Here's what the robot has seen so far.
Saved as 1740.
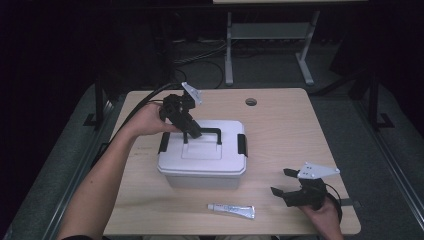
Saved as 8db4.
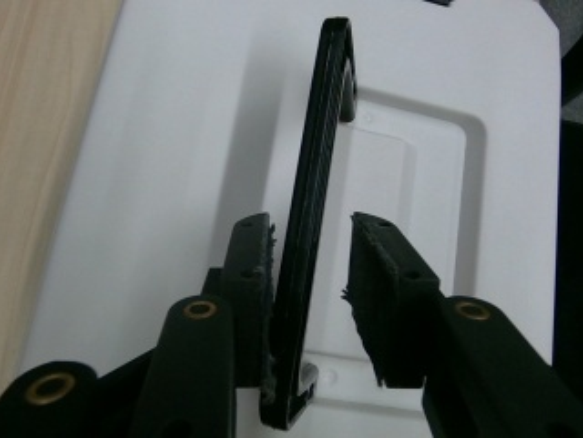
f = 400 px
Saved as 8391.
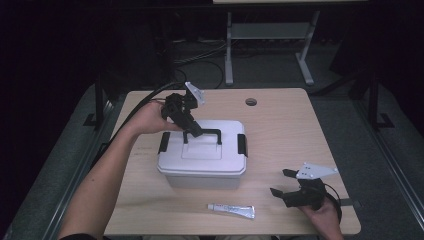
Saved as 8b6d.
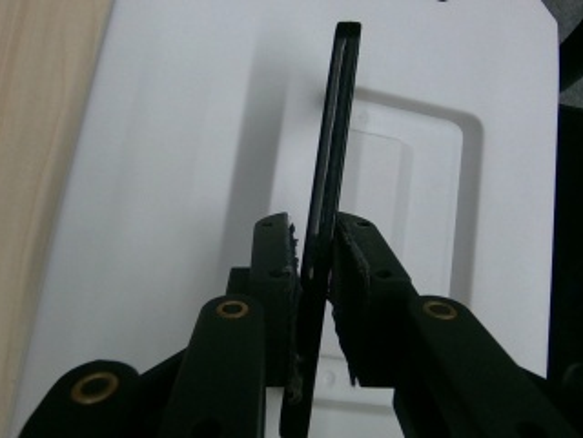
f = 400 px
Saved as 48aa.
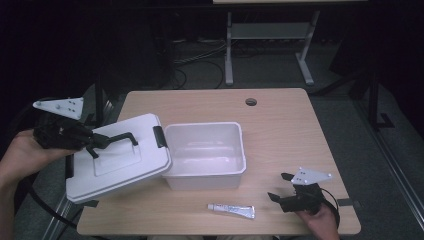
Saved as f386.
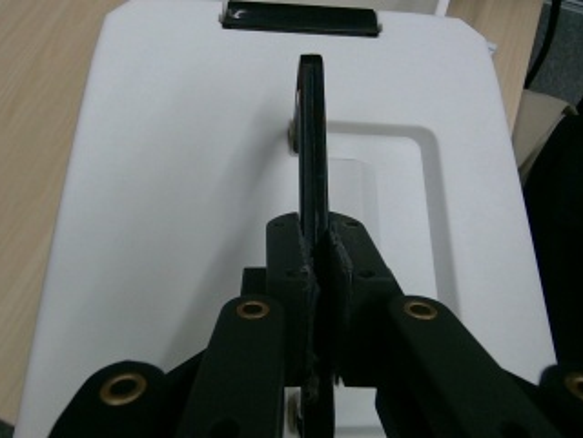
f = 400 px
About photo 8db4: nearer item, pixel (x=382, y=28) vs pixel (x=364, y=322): Pixel (x=364, y=322).
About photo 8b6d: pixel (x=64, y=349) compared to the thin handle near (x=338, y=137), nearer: The thin handle near (x=338, y=137).
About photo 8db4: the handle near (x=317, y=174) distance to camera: 3 inches.
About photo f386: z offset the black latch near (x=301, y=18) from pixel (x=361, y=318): 3 inches.
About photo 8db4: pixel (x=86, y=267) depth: 5 inches.
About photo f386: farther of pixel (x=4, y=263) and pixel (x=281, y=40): Pixel (x=4, y=263).
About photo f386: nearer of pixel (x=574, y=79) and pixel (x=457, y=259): Pixel (x=457, y=259).
